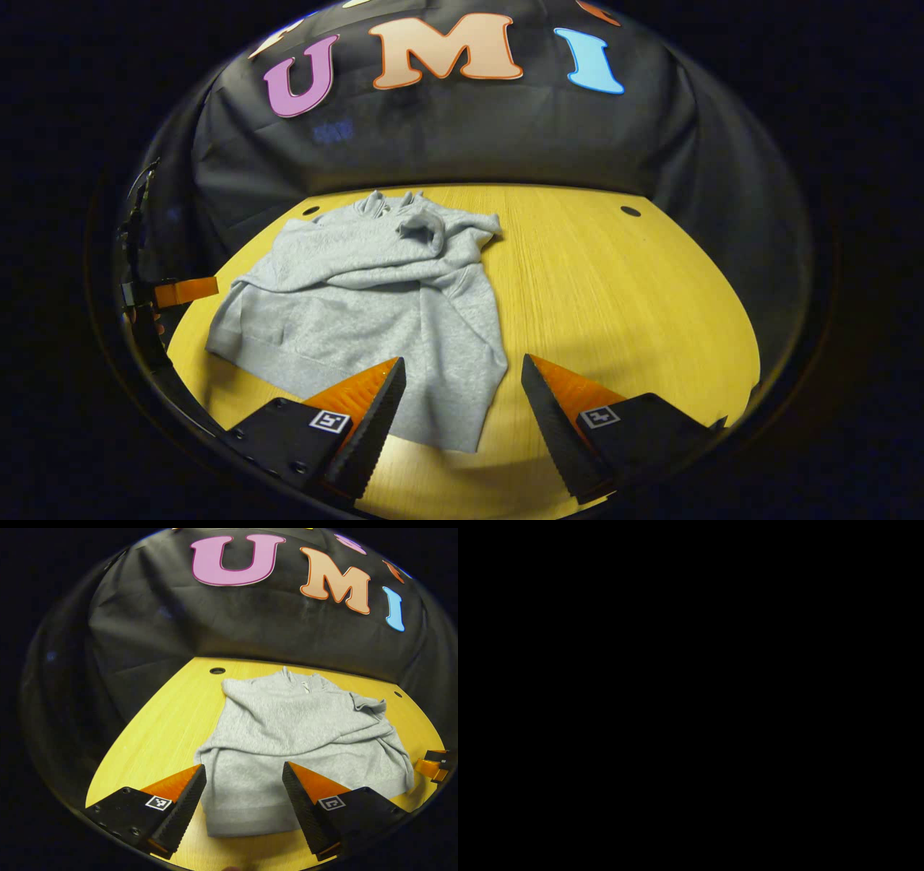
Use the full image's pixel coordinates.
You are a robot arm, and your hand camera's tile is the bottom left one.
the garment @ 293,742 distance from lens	21.9 centimeters
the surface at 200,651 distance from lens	57.1 centimeters
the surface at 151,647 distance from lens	50.9 centimeters
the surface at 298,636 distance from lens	47.3 centimeters
